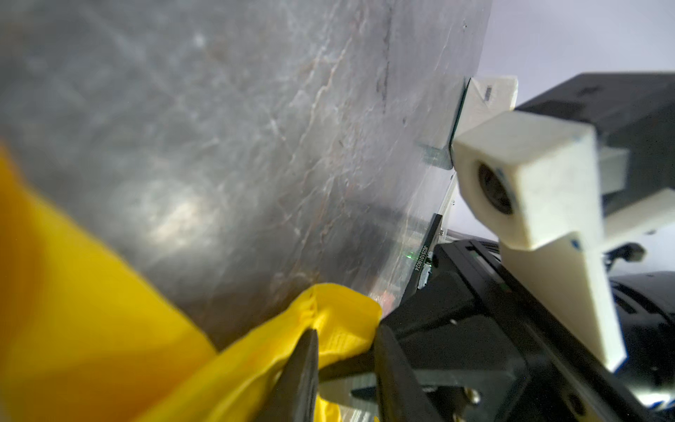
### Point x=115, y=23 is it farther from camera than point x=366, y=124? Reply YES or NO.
NO.

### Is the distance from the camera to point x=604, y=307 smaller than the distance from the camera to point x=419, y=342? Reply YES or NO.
YES.

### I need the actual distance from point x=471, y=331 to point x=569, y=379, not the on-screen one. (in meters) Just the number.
0.032

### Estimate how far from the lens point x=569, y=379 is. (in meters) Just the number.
0.082

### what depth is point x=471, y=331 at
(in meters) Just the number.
0.094

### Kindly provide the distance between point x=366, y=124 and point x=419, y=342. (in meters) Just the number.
0.086

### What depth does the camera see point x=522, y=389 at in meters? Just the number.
0.081

